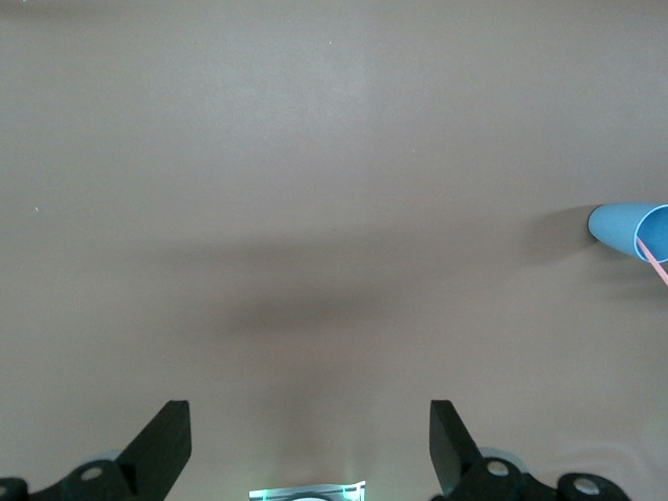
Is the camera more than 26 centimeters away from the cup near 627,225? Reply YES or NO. YES
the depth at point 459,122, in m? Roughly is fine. It's about 0.55 meters away.
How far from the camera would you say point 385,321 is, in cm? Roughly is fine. Point 385,321 sits about 62 centimeters away.
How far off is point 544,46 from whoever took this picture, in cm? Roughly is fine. I'd estimate 54 centimeters.
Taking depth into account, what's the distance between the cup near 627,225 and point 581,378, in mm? I get 296 millimeters.
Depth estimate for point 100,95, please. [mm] Estimated at 499 millimeters.
